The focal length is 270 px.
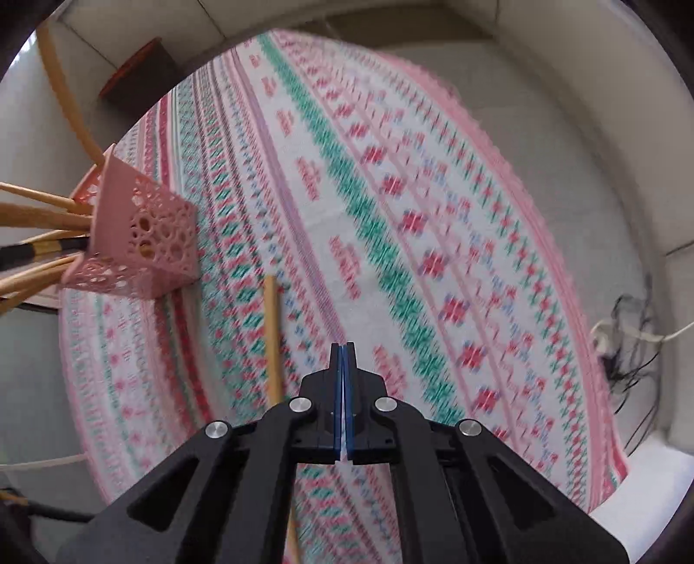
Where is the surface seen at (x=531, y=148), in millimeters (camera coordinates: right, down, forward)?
(128, -95, 130)

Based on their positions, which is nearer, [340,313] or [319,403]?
[319,403]

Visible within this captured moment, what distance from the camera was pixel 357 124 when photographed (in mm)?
163

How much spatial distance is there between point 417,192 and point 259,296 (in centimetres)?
11.5

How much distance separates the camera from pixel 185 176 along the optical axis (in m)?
0.201

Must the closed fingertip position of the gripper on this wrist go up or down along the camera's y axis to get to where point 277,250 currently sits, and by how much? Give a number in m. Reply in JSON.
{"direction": "up", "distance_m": 0.059}

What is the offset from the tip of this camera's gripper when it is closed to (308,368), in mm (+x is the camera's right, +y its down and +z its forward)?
(-21, 10, 17)

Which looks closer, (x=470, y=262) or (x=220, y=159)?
(x=470, y=262)

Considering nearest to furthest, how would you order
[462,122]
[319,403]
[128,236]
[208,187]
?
[319,403] → [128,236] → [462,122] → [208,187]

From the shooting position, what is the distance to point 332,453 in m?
0.064

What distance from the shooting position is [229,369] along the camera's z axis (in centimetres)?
15.9

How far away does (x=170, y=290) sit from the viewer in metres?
0.180

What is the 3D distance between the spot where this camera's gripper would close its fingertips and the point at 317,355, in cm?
2.3

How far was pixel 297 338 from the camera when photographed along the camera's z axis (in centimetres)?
15.0

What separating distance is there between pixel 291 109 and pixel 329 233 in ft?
0.402

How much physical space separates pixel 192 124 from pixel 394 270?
258 millimetres

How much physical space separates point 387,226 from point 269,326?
8.9 centimetres

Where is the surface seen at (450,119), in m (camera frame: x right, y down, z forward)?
(0.074, -0.115, 0.147)

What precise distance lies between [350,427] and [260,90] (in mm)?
276

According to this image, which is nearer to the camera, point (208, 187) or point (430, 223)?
point (430, 223)

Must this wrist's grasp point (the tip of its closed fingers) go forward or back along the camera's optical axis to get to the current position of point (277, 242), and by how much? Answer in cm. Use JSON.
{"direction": "forward", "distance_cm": 3.4}

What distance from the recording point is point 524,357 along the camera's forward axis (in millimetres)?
117

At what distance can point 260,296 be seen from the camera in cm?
16.1

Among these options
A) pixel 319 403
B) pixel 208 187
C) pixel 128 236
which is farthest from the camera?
pixel 208 187

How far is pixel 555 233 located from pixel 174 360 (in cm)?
27.8

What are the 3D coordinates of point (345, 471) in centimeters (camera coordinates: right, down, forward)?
(0.2, 10.9, 13.1)

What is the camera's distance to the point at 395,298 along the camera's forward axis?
141mm
